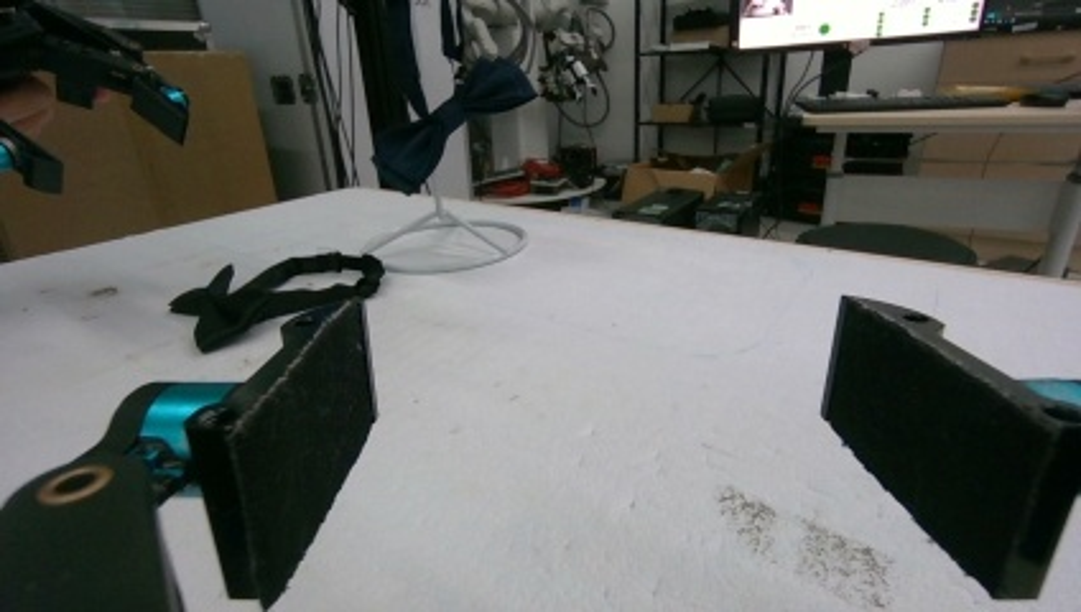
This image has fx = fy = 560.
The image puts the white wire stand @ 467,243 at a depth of 0.479m.
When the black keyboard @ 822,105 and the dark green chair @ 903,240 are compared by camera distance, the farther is the black keyboard.
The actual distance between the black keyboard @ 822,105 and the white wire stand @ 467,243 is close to 1.279m.
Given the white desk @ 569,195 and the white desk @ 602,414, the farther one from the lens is the white desk @ 569,195.
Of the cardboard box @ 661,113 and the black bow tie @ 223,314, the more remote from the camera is the cardboard box.
